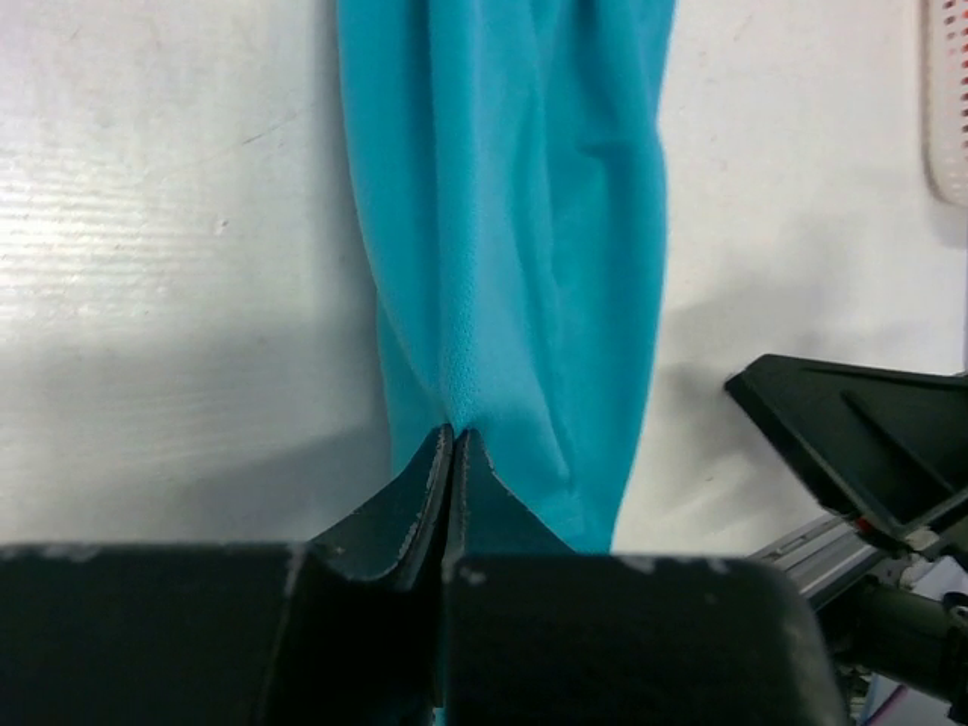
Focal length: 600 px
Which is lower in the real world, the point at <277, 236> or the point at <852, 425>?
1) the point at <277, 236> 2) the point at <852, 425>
1
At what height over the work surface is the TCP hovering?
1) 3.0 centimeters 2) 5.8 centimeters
2
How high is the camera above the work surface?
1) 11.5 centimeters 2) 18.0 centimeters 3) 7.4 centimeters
2
